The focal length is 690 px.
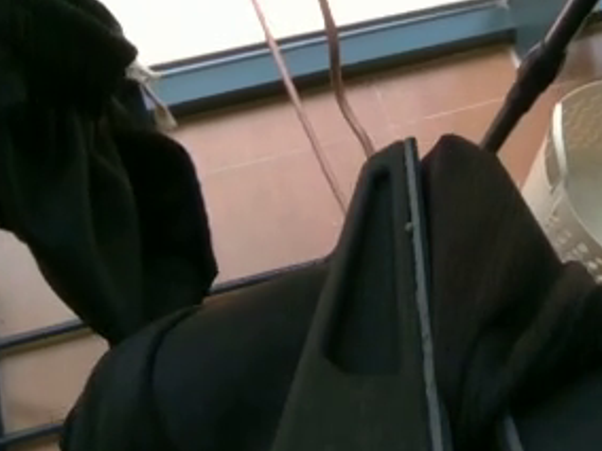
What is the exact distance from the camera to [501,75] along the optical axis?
4.981 ft

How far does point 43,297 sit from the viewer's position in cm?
134.7

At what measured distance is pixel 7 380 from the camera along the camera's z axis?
1294 mm

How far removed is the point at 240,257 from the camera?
1349 millimetres

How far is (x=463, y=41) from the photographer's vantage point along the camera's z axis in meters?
1.516

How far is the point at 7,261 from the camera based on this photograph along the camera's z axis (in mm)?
1375

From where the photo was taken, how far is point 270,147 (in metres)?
1.437

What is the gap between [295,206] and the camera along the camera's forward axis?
1389 mm

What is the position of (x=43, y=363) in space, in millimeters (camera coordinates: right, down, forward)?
(-456, 244, 1306)

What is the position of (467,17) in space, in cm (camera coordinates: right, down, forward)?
(38.3, -47.9, 153.7)

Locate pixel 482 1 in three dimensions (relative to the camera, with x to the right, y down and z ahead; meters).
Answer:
(0.424, -0.527, 1.559)

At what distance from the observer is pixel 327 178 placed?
140.6 cm
